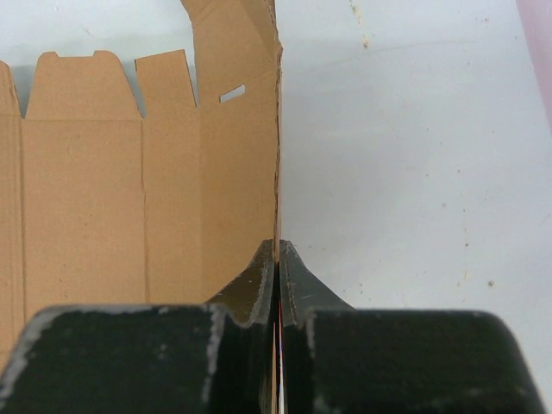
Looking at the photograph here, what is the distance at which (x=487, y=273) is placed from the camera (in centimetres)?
41.3

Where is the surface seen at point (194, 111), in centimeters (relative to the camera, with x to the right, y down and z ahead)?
(-7.4, -8.4, 30.3)

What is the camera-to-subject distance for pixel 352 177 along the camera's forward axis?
369 millimetres

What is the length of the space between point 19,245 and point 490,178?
50.5 cm

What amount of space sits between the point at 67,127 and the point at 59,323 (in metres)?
0.29

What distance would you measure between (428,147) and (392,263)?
0.15 meters

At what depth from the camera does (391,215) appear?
0.38m

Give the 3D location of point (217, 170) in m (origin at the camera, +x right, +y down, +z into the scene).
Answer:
(-0.053, -0.031, 0.297)

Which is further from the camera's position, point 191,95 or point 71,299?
point 191,95

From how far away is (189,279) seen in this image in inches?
10.92

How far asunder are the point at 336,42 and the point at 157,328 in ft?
1.35

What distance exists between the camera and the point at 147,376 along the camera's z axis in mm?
31

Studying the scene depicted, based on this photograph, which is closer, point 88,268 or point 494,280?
point 88,268

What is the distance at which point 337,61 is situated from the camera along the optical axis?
38.1 cm

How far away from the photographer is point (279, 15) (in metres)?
0.37

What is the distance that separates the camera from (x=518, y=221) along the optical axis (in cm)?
44.0

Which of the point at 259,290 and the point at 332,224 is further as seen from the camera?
the point at 332,224

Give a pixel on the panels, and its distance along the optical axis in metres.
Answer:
[86,198], 0.268 metres
